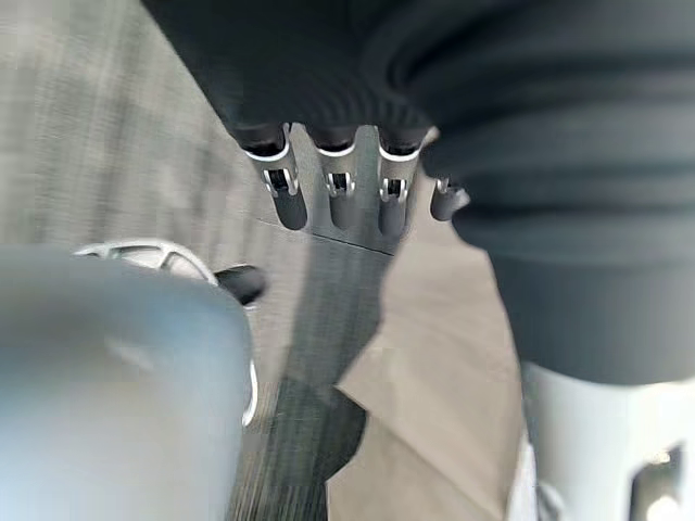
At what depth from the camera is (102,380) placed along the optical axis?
0.115 meters

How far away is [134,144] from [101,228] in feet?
0.432

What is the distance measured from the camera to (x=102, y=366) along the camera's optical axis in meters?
0.117

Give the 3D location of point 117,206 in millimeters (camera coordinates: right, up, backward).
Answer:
(-353, 94, -487)

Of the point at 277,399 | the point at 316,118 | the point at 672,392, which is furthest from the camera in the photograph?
the point at 277,399

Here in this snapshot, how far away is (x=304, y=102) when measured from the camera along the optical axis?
0.245 ft

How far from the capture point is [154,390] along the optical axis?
12.6 centimetres

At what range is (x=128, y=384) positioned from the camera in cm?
12.0

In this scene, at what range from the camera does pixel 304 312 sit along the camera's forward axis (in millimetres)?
622

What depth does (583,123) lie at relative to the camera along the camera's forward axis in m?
0.043

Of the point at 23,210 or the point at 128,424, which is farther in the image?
the point at 23,210

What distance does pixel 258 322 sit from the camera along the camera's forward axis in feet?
1.953

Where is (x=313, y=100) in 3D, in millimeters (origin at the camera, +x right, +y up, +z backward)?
(-10, 38, -73)

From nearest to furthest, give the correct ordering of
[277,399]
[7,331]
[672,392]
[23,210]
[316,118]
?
[672,392] < [316,118] < [7,331] < [23,210] < [277,399]

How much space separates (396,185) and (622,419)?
0.124 meters

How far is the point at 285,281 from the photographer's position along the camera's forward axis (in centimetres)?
59.9

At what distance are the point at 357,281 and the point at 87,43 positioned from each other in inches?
21.21

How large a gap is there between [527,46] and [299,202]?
12.5 centimetres

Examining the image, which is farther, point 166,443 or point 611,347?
point 166,443

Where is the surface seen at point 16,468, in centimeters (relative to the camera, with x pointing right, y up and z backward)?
(-9.8, -5.7, -9.2)

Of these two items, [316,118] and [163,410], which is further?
[163,410]

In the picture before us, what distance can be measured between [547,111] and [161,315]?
0.152 m

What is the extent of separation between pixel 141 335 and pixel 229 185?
459 mm
